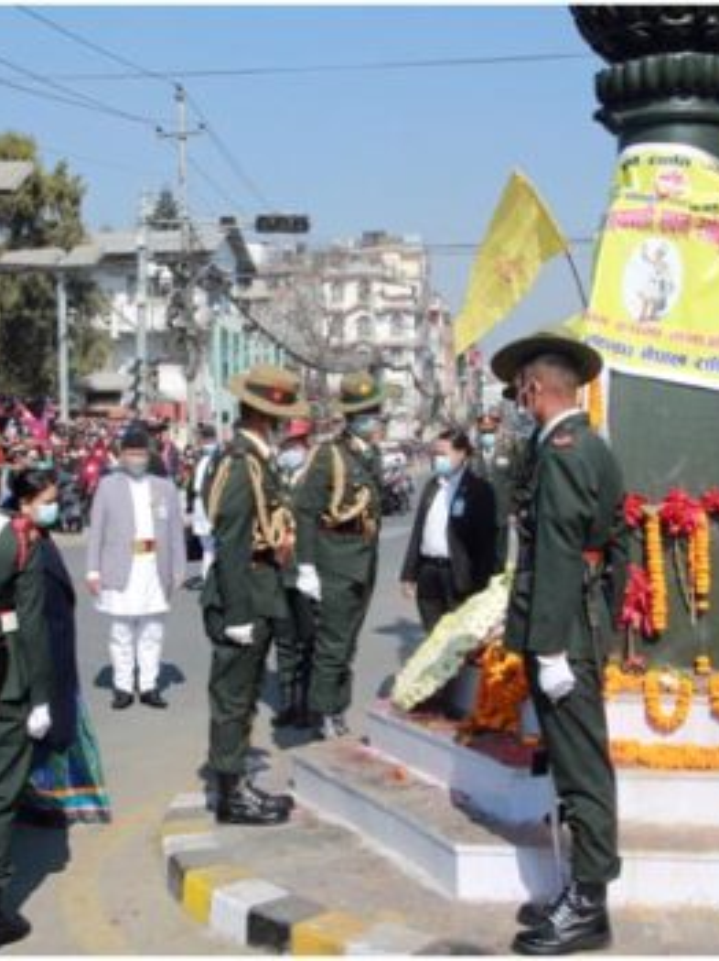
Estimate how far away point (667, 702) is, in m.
5.922
